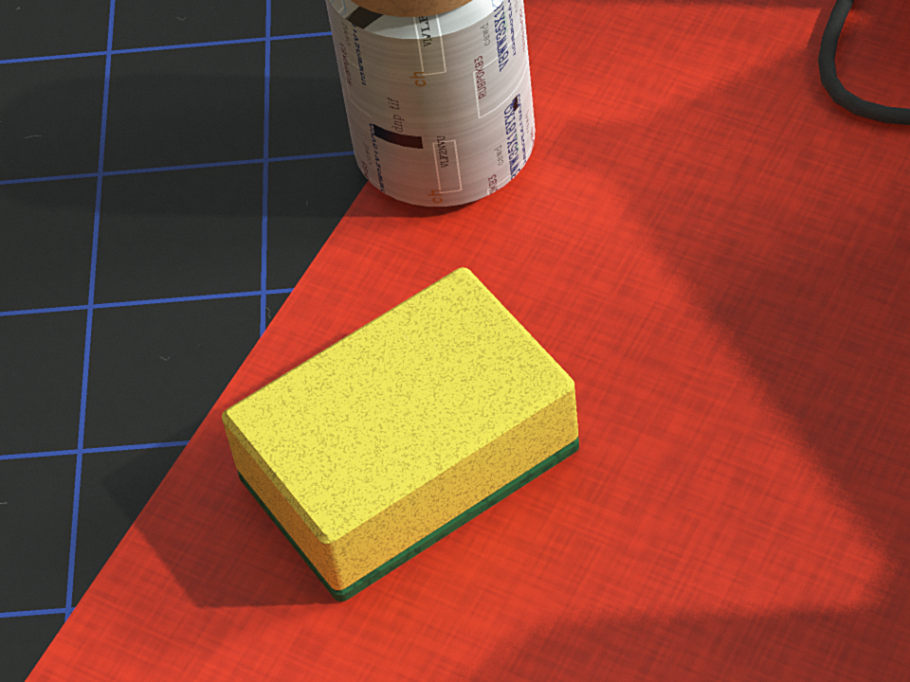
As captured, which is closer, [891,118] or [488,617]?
[488,617]

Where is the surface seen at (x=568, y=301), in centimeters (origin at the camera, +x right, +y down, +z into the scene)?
(3.8, -1.3, 77.9)

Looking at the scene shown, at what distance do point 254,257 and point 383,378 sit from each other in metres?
0.102

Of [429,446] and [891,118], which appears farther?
[891,118]

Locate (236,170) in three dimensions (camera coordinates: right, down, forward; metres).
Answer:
(-0.077, -0.060, 0.827)

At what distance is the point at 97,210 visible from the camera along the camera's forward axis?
82.2cm

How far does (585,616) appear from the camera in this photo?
70.8 centimetres

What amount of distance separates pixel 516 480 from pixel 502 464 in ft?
0.048

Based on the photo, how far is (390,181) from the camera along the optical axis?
0.798 m

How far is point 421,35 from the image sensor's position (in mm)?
734

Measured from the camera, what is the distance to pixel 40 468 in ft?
2.488

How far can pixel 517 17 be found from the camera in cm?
75.7

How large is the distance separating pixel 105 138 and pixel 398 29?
0.153 meters

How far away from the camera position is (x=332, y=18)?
2.476 ft

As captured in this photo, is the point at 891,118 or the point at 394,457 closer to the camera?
the point at 394,457

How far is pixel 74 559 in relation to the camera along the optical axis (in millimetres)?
737

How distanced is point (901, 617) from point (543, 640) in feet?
0.350

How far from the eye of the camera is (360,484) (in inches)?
27.52

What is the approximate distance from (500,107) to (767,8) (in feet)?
0.431

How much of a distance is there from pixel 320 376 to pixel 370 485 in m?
0.044

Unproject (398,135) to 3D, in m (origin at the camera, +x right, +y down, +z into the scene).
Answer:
(-0.019, -0.068, 0.775)
